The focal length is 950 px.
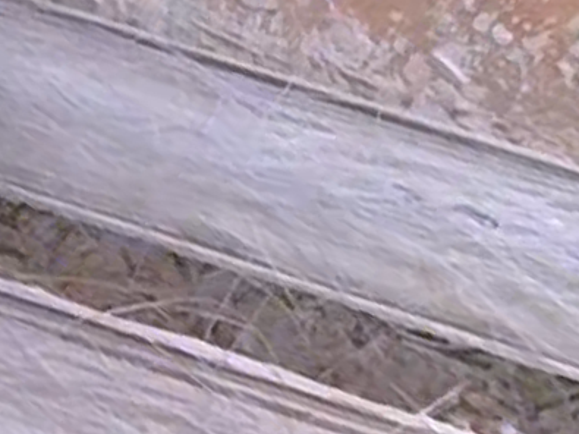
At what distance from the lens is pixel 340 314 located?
24.21 inches

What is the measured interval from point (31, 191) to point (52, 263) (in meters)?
0.05

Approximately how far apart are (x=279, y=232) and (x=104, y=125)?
0.13 m

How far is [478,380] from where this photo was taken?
0.61 meters

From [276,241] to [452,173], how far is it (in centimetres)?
11.9

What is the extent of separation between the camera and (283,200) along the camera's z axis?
0.59 m

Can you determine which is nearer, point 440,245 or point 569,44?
point 440,245

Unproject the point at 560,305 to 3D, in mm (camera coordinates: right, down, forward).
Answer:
(163, 53, 585)

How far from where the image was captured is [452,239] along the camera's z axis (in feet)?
1.94

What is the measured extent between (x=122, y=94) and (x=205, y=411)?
203 mm

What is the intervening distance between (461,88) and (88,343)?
0.31 meters

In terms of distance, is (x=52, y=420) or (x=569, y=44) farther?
(x=569, y=44)

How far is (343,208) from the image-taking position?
0.59m

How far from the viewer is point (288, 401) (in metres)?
0.56

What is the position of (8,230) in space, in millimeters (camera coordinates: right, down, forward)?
(-182, 9, 609)

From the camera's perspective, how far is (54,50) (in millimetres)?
596

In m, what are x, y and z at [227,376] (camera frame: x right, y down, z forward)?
(-0.037, 0.093, 0.566)

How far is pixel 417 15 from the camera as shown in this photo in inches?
26.98

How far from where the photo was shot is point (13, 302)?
1.854 feet
